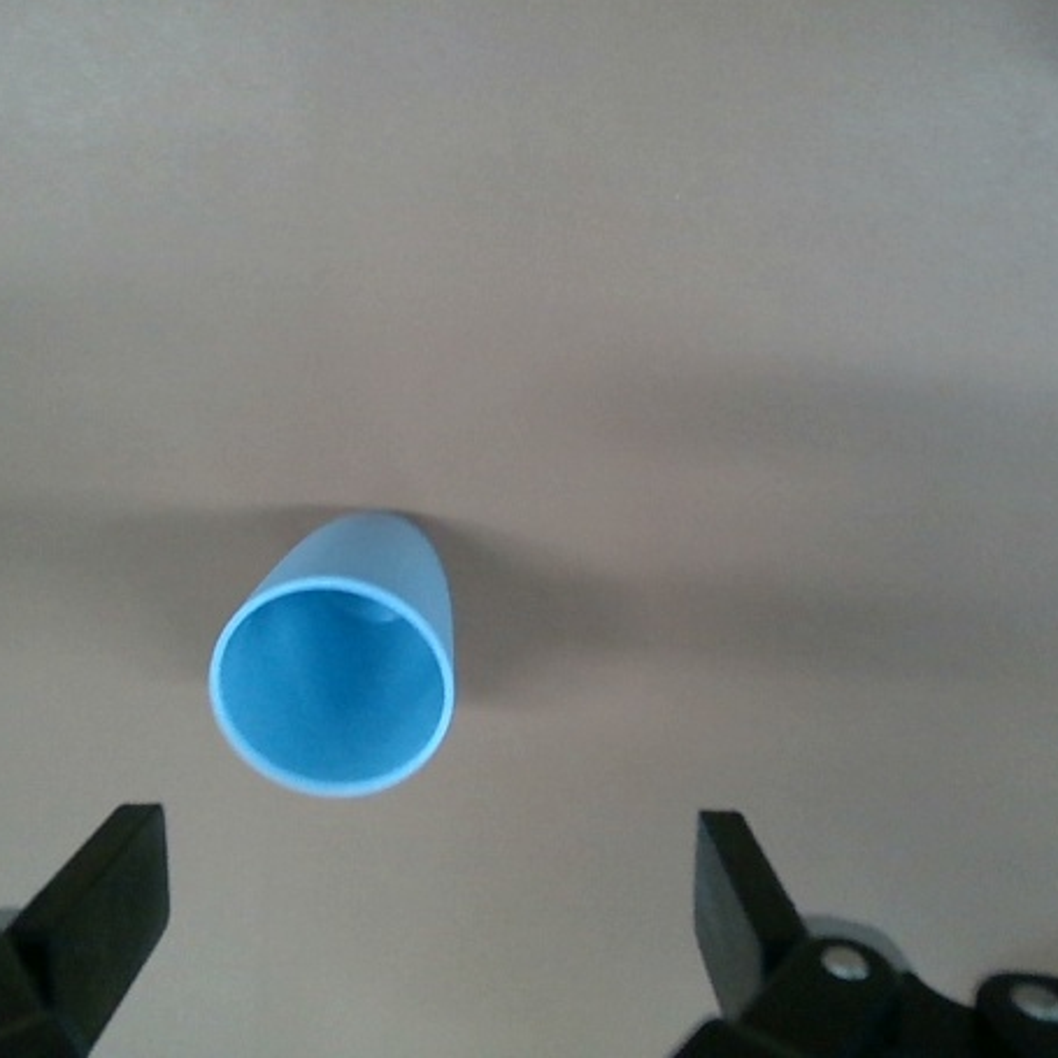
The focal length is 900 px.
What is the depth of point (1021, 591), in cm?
39.0
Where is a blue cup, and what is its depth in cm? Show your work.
Location: (331, 673)
Edges: (331, 522), (331, 796)
Apparent span = 796 - 522 = 274 px
Actual span ≈ 10.2 cm
Distance from the camera = focal length × actual span / apparent span = 900 × 10.2 / 274 = 33.5 cm
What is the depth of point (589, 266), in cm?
34.8
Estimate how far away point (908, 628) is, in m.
0.396
